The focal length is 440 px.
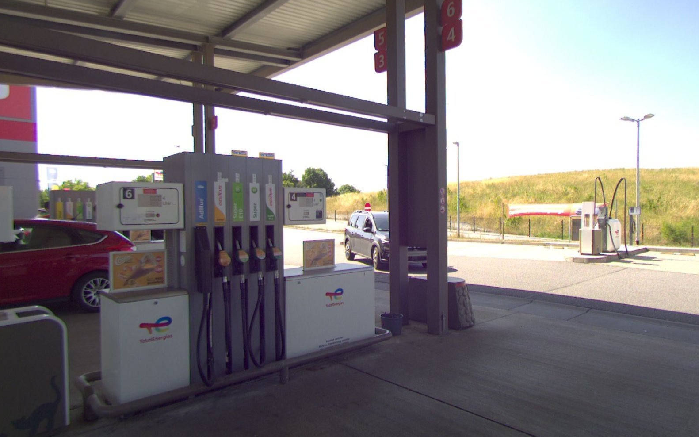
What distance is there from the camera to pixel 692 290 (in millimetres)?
8321

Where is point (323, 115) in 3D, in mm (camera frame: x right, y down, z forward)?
(-295, -1173, 5213)

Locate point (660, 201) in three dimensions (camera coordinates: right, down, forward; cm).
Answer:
(2694, -142, 3661)

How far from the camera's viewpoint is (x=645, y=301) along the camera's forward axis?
7.30 m

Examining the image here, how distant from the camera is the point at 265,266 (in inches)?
162

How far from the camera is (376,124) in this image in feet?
18.9

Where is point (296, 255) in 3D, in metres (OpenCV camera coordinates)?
(-1.98, 1.36, 16.67)

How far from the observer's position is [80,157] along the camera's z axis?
9.14 m

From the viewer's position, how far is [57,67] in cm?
355

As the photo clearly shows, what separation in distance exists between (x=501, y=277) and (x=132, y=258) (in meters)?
8.65

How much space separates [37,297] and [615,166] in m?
69.2

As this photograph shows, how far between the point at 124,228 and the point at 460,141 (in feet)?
71.2

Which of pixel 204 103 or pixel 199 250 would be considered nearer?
pixel 199 250

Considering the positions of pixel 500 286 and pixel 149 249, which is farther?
pixel 500 286

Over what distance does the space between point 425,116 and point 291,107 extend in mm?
1663

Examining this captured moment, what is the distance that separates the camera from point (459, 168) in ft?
77.0

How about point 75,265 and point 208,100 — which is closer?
point 208,100

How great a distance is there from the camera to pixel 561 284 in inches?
358

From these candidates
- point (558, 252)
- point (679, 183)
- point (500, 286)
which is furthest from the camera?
point (679, 183)

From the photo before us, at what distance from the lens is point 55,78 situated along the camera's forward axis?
360 centimetres

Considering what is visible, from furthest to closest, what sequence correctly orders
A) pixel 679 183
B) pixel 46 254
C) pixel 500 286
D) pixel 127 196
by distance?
pixel 679 183, pixel 500 286, pixel 46 254, pixel 127 196

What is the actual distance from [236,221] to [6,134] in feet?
88.9

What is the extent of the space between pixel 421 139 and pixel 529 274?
6145 mm
